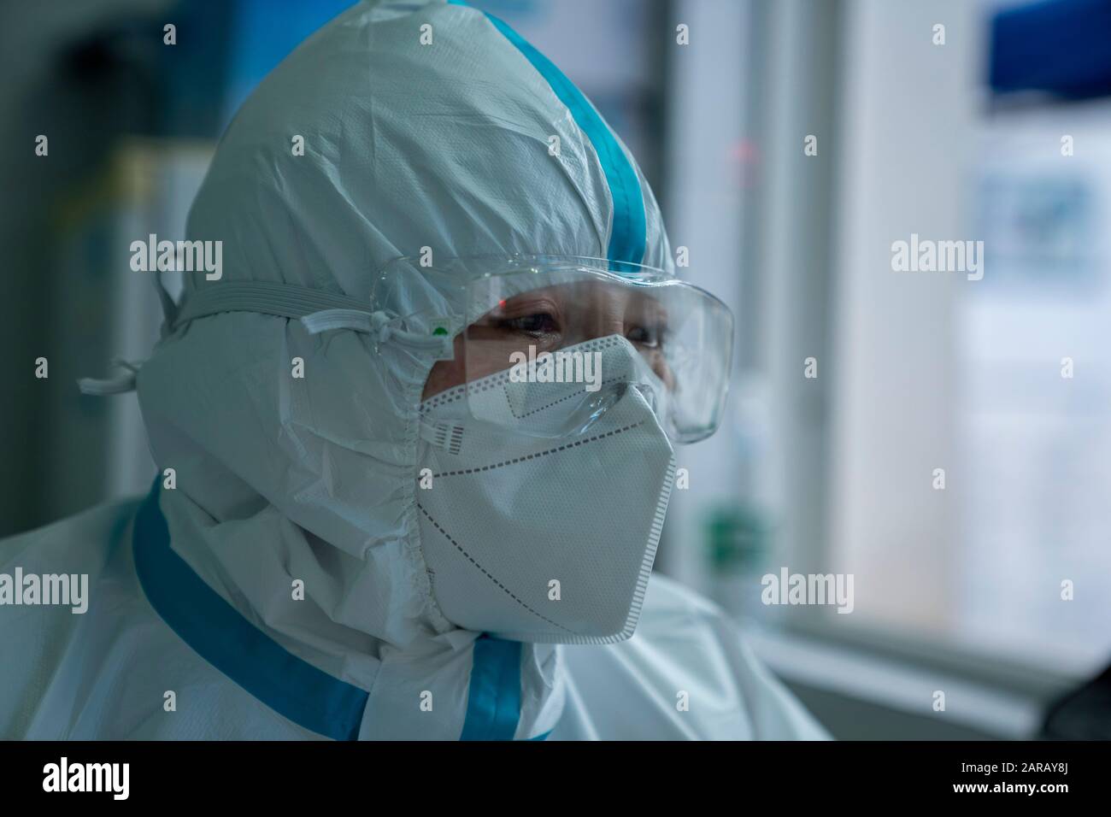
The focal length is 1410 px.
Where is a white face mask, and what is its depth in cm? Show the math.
Pixel: (543, 510)
Edges: (490, 632), (621, 339)
Size in pixels = √((621 − 490)² + (632 − 339)²) = 321 px
True size ≈ 14.0 cm
Distance = focal length × true size ÷ size in pixels = 1410 × 14.0 ÷ 321 = 61.5 cm
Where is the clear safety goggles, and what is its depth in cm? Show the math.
Pixel: (573, 338)
Edges: (373, 298), (729, 372)
Size in pixels = √((729 − 373)² + (372 − 298)²) = 364 px
True size ≈ 16.3 cm
Distance = focal length × true size ÷ size in pixels = 1410 × 16.3 ÷ 364 = 63.1 cm
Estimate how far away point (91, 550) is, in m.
0.660
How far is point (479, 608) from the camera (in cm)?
61.7
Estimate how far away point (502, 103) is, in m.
0.622
